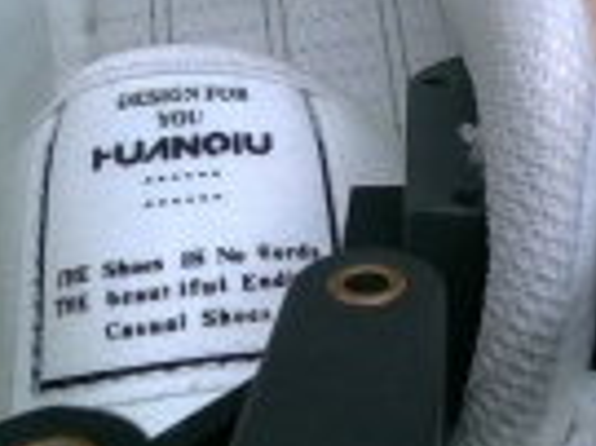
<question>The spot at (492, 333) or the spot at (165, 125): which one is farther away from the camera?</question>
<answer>the spot at (165, 125)</answer>
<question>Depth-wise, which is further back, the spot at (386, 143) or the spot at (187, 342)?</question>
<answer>the spot at (386, 143)</answer>
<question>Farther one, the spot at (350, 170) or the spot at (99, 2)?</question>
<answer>the spot at (99, 2)</answer>
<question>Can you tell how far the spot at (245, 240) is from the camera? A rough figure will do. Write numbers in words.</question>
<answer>four inches</answer>
